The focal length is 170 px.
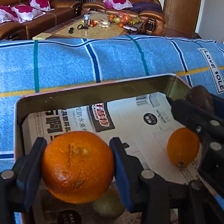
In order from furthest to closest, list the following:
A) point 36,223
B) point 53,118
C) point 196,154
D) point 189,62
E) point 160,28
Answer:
1. point 160,28
2. point 189,62
3. point 53,118
4. point 196,154
5. point 36,223

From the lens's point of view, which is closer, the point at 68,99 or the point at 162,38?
the point at 68,99

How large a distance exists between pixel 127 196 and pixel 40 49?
20.8cm

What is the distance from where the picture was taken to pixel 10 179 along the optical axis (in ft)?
0.21

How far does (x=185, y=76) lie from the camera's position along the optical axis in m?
0.26

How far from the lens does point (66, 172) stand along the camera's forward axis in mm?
83

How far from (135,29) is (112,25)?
0.799ft

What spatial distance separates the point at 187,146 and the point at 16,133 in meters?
0.15

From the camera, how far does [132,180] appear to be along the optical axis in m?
0.08

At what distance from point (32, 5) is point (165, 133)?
2792mm

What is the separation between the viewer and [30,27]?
1.64 meters

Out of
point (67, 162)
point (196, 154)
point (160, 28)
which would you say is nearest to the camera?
point (67, 162)

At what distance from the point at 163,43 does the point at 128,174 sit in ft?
0.82

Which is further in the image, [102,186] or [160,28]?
[160,28]

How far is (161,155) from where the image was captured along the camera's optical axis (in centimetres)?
17.5

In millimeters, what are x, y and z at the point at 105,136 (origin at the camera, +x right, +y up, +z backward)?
(-6, -26, -185)

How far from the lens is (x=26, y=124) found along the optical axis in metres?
0.16

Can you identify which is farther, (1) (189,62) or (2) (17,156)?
(1) (189,62)

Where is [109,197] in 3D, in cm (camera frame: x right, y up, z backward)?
(0.0, -6.4, -11.7)

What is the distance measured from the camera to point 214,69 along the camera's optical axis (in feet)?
0.92

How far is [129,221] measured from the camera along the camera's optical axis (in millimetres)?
122

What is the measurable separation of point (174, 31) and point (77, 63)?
4.13 meters

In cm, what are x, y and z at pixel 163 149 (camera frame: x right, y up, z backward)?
(5.8, -4.1, -18.2)
